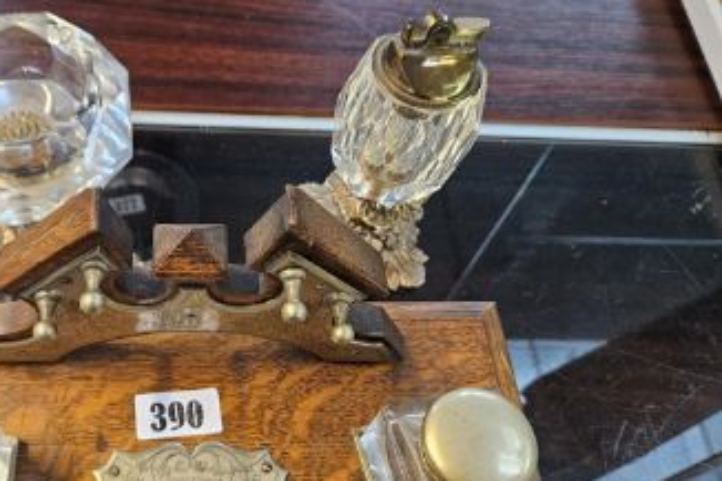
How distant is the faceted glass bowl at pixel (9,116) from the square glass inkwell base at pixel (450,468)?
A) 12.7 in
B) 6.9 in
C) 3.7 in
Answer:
A
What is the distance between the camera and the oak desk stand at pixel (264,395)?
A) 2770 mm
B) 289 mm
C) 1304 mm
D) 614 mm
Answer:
D
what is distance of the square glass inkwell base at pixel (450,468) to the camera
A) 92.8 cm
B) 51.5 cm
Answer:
B
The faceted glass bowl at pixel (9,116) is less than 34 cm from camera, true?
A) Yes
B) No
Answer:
B
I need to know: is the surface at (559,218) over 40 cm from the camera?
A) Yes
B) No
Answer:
A
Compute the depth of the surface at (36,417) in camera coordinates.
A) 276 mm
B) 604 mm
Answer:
B
